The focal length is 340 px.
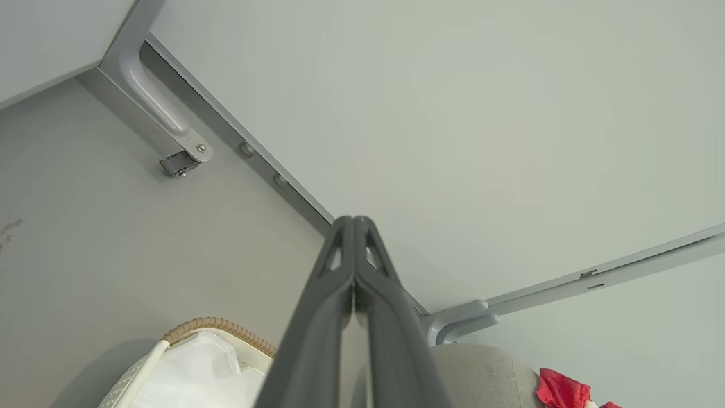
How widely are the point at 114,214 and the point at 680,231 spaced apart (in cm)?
103.8

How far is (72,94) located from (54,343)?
1.240ft

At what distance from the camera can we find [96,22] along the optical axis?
0.377 meters

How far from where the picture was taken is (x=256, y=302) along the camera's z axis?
1.995ft

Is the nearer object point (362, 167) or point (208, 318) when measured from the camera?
point (208, 318)

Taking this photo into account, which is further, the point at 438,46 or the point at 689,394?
the point at 689,394

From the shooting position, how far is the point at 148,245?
49.6cm

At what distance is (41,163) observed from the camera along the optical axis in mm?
426

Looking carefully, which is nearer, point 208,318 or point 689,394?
point 208,318

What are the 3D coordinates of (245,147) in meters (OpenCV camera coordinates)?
(-0.265, -0.129, 0.753)

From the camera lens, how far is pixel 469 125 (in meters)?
0.609

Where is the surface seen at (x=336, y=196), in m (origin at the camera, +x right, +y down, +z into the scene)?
(-0.057, -0.019, 0.746)

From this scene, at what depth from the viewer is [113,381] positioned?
38.9 cm

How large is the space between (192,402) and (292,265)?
35.1 centimetres

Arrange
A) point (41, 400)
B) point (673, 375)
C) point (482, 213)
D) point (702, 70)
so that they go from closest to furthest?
point (41, 400) → point (702, 70) → point (482, 213) → point (673, 375)

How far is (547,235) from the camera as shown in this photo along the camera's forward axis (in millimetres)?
741

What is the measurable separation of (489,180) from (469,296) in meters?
0.365

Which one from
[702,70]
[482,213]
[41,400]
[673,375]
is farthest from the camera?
[673,375]

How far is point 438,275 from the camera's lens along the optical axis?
2.820ft

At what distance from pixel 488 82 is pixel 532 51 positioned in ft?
0.242

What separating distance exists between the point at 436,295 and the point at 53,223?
812 mm

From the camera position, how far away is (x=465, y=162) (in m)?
0.655

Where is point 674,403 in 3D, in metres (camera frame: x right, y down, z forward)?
(1.037, 0.664, 1.102)
